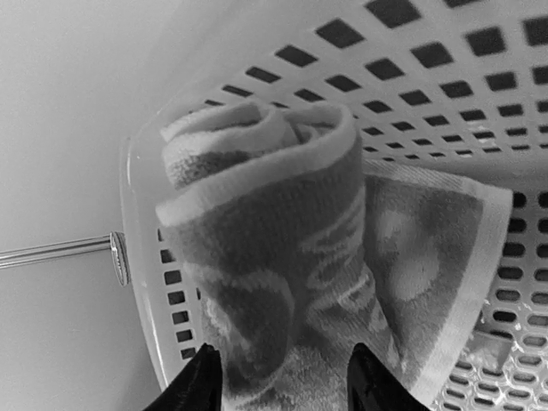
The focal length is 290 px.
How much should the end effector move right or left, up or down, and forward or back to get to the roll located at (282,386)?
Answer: Right by 0.0 centimetres, then down by 1.5 centimetres, then back by 0.3 centimetres.
